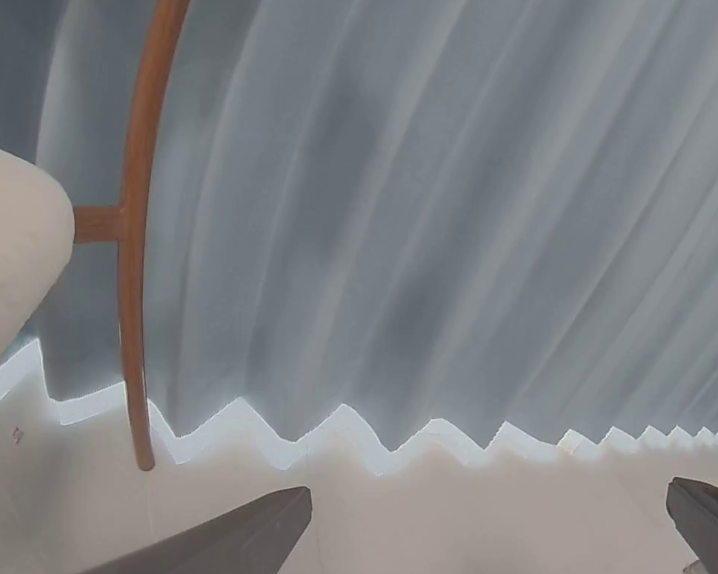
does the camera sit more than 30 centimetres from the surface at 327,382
Yes.
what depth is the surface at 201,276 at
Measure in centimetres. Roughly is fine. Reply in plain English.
That's 47 centimetres.
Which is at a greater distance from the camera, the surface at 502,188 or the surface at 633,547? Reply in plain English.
The surface at 633,547 is the more distant one.
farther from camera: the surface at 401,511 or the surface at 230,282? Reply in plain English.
That's the surface at 401,511.
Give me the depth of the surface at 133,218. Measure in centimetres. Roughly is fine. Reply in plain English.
Looks like 34 centimetres.
